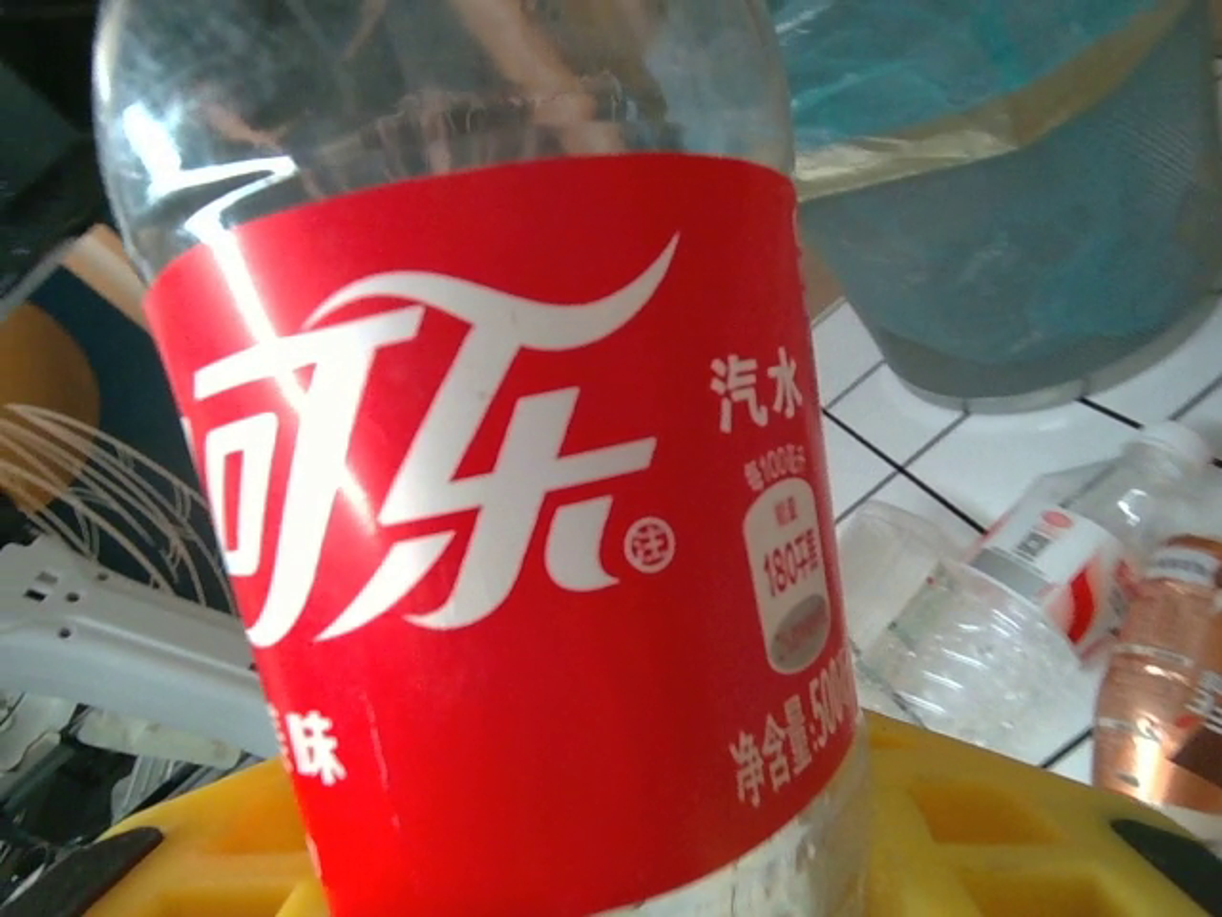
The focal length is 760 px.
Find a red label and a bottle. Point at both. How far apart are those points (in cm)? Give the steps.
Red label: at (499, 405), depth ≈ 4.9 cm
Bottle: at (978, 654), depth ≈ 35.5 cm
Difference in the image plane ≈ 20.4 cm
Depth difference = 35.5 − 4.9 = 30.6 cm
Total distance = √(difference in the image plane² + depth difference²) = √(20.4² + 30.6²) = 36.8 cm
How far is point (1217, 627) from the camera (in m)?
0.282
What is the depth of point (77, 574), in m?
0.363
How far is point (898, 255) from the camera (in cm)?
39.6
